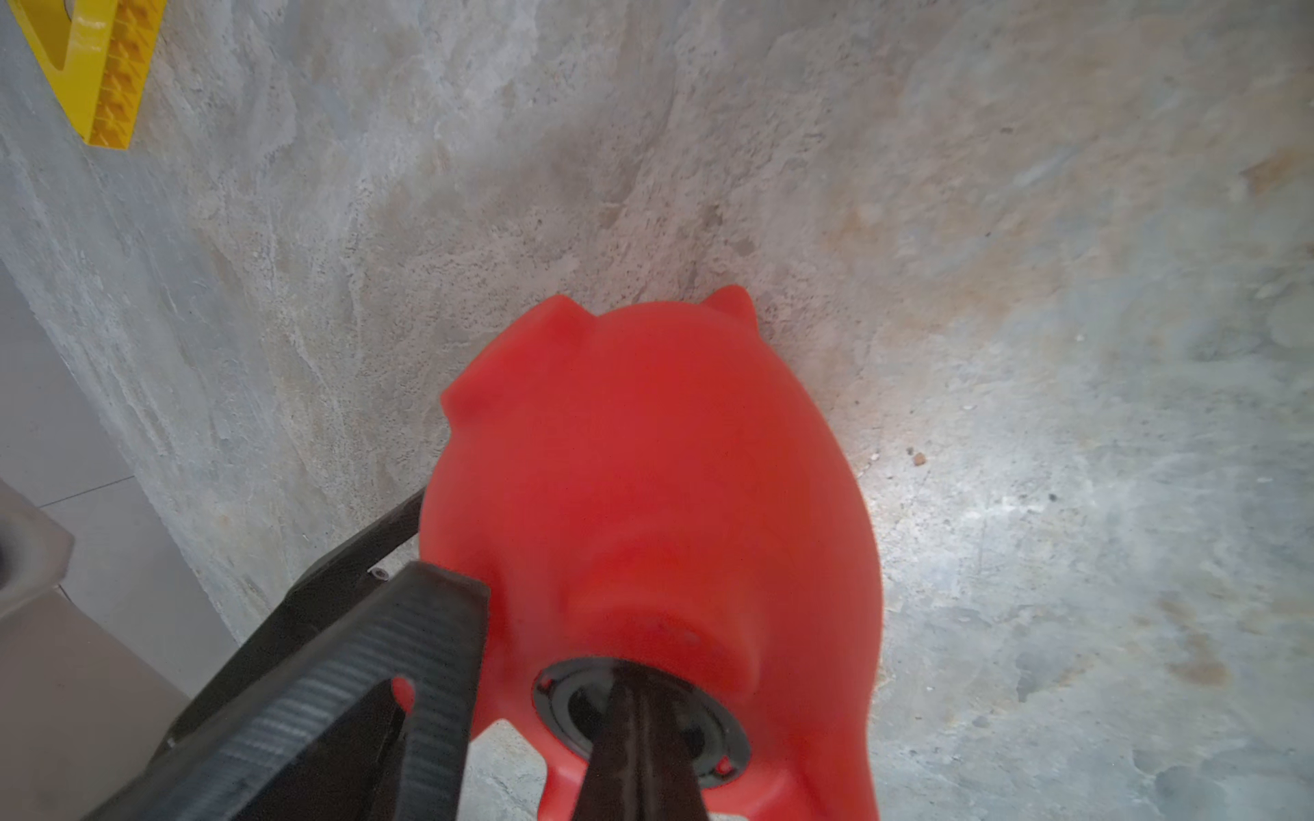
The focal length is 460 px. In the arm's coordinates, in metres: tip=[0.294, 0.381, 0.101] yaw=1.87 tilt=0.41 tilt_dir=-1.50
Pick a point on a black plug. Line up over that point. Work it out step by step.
Black plug: pixel (562, 700)
Where the gripper would land: (733, 493)
Gap right in the picture ≈ -0.013 m
Gap up in the picture ≈ 0.003 m
Picture right, in the arm's axes = (cos(yaw), sin(yaw)) = (cos(1.87), sin(1.87)) = (-0.295, 0.956)
Picture up, in the arm's axes = (-sin(yaw), cos(yaw)) = (-0.956, -0.295)
Move = gap right × picture right + gap up × picture up = -0.013 × (-0.295, 0.956) + 0.003 × (-0.956, -0.295) = (0.001, -0.013) m
Goal = tip + move = (0.294, 0.381) + (0.001, -0.013) = (0.295, 0.368) m
Distance to move = √(0.001² + (-0.013)²) = 0.013 m
Already lined up (within 0.02 m)? 0.013 < 0.02, so yes
